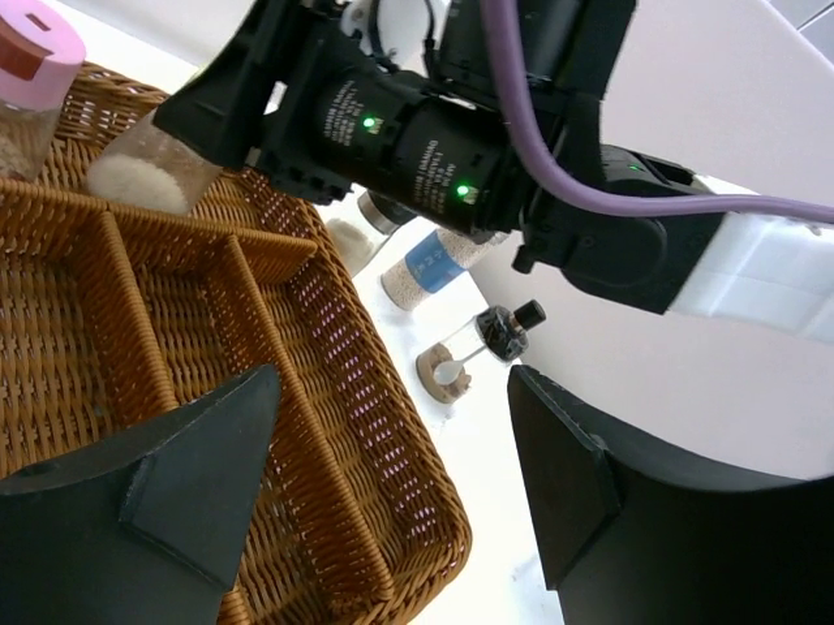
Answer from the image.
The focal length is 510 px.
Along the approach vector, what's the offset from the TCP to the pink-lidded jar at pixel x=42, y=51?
16.4 centimeters

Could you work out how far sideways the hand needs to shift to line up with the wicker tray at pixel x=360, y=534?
Left 2.2 centimeters

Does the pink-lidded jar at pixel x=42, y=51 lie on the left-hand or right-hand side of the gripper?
Left

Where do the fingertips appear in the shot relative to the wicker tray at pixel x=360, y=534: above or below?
Above

